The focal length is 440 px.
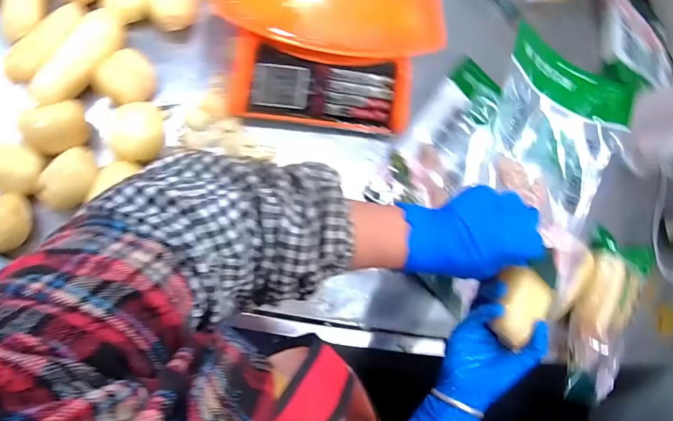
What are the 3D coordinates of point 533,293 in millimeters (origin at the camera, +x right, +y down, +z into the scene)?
(207, 82, 418)

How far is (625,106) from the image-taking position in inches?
18.81

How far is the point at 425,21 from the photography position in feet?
1.812

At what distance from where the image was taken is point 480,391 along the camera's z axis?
400 millimetres

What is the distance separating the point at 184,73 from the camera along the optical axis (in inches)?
23.25

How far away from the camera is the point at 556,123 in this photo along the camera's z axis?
0.487 meters

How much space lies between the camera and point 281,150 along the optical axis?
0.586 m

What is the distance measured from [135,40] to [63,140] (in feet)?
0.671

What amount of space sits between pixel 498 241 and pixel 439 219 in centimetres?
5.7

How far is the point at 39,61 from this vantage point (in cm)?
48.0

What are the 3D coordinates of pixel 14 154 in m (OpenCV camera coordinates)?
(-0.415, -0.078, 0.461)

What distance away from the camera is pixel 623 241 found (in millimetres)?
726

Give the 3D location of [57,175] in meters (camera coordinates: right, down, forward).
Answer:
(-0.347, -0.047, 0.473)

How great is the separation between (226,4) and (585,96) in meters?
0.471

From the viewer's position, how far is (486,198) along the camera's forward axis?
393 mm
